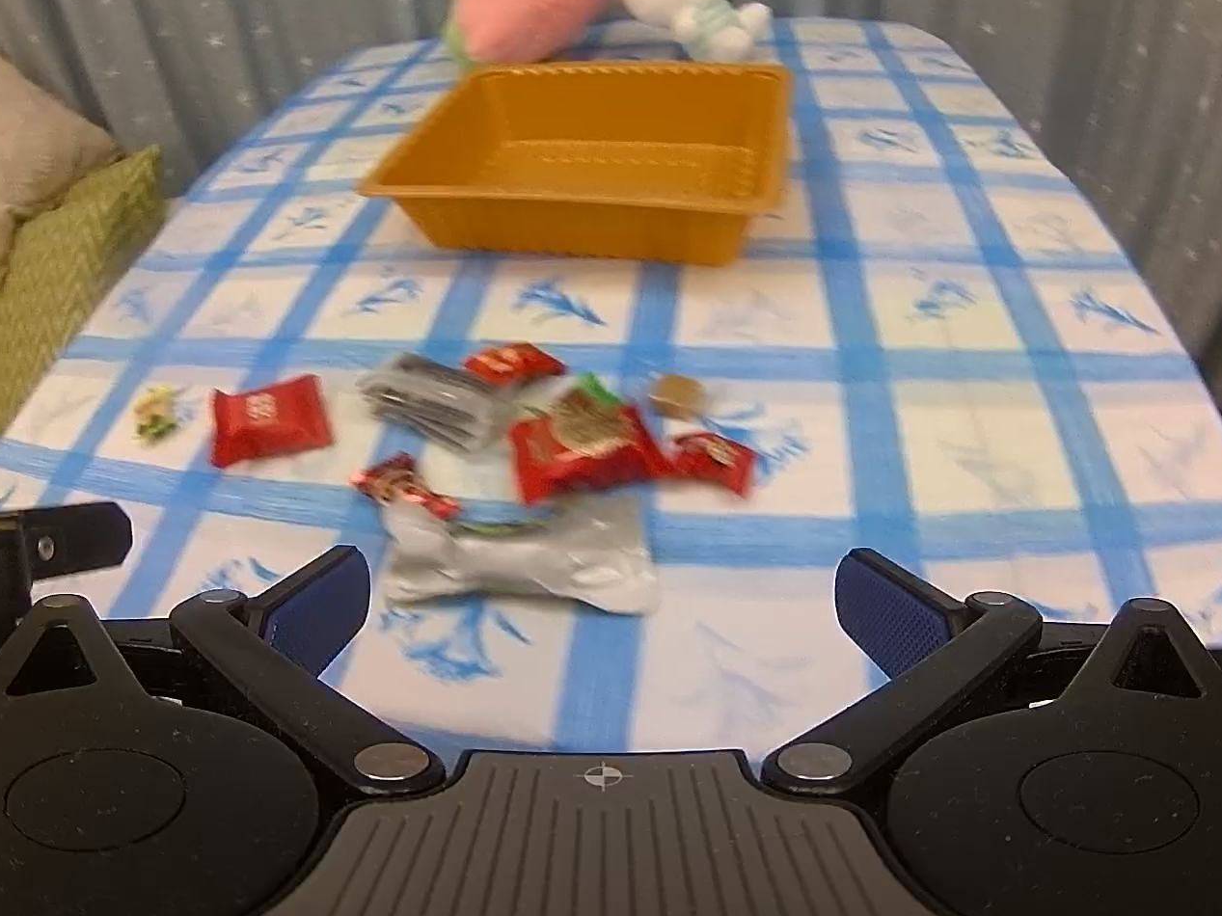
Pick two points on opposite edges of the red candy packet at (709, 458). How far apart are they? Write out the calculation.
Physical size ≈ 3.7 cm
Edges: (678, 448), (754, 474)
Apparent size = √((754 − 678)² + (474 − 448)²) = 80 px
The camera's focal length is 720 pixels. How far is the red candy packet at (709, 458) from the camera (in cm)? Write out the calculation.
Distance from the camera = focal length × physical size / apparent size = 720 × 3.7 / 80 = 33.3 cm
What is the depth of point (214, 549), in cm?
31.9
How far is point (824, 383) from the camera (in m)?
0.363
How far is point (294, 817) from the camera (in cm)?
4.7
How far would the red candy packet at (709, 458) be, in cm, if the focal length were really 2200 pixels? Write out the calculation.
Distance from the camera = focal length × physical size / apparent size = 2200 × 3.7 / 80 = 101.8 cm
